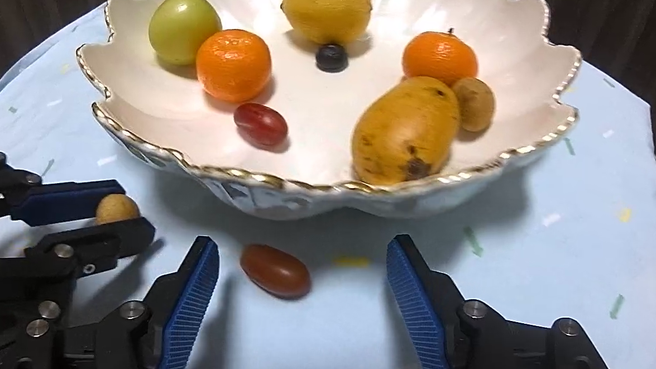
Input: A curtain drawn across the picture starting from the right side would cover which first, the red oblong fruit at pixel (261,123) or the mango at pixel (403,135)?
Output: The mango
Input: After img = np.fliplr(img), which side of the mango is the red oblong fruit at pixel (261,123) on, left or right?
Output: Right
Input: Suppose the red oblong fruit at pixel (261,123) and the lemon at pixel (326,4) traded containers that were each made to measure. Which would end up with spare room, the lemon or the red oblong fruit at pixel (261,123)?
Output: The red oblong fruit
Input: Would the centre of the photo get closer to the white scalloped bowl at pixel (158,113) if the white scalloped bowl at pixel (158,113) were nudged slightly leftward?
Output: No
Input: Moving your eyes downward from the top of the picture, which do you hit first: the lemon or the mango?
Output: The lemon
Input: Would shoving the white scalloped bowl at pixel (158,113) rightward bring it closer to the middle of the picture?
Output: Yes
